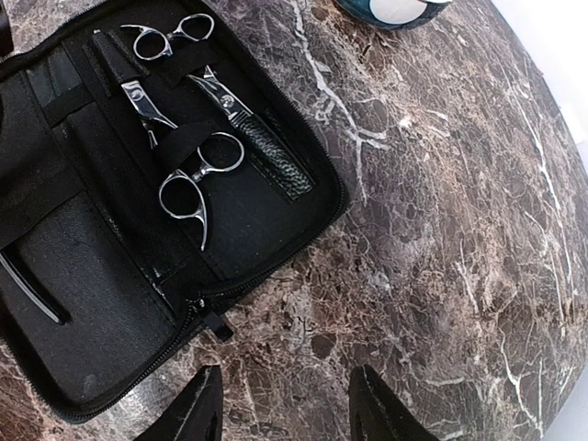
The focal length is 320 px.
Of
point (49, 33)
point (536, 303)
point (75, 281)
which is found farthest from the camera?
point (536, 303)

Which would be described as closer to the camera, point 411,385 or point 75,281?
point 75,281

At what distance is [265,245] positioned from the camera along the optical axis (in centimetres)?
17.1

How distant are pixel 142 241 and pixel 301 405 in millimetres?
132

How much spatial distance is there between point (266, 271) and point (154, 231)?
0.063 metres

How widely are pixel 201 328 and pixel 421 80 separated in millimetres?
252

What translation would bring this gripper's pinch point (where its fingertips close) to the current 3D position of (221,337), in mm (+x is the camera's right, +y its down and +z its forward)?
(-34, 10, 65)

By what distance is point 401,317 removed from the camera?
0.193m

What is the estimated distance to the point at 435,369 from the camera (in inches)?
7.64

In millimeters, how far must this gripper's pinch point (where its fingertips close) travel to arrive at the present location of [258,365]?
80

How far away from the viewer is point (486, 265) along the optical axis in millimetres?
221

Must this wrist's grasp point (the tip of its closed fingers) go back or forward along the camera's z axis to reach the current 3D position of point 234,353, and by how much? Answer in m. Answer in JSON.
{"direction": "forward", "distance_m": 0.070}

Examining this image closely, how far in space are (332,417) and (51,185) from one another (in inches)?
8.50

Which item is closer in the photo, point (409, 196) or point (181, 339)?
point (181, 339)

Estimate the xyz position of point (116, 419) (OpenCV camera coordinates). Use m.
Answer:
(-0.098, 0.114, 0.138)

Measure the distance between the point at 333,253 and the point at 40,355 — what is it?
0.575ft

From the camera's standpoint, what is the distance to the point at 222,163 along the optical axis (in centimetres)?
17.0

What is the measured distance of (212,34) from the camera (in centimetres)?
17.8

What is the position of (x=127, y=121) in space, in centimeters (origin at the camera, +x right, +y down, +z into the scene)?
(-9.2, -5.8, 16.1)

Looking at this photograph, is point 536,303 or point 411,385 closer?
point 411,385

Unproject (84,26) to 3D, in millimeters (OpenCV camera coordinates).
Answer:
(-141, -137, 161)

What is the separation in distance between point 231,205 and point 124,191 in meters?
0.060

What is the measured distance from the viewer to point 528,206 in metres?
0.250

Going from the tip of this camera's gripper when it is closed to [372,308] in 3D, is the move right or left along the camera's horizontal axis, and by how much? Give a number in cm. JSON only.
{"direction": "right", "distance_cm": 5.5}

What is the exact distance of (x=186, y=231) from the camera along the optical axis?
6.31 inches

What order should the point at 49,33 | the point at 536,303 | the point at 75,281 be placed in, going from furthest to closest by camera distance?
1. the point at 536,303
2. the point at 49,33
3. the point at 75,281

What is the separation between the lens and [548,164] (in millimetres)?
275
